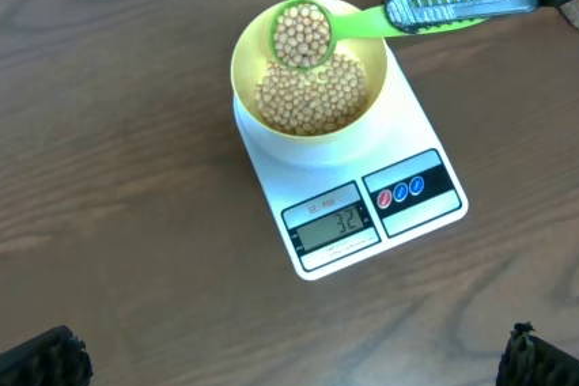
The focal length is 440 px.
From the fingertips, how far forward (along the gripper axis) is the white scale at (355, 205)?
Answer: That'd be 255 millimetres.
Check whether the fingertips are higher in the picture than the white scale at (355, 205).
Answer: No.
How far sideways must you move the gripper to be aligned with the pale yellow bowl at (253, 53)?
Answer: Approximately 35 millimetres left.
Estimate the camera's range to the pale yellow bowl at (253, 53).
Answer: Its depth is about 356 millimetres.
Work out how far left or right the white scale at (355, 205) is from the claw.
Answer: Something like 48 millimetres right.
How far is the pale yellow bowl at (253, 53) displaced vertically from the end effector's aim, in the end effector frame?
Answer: Just 25 millimetres up.
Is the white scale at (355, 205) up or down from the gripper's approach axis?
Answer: Shift down.
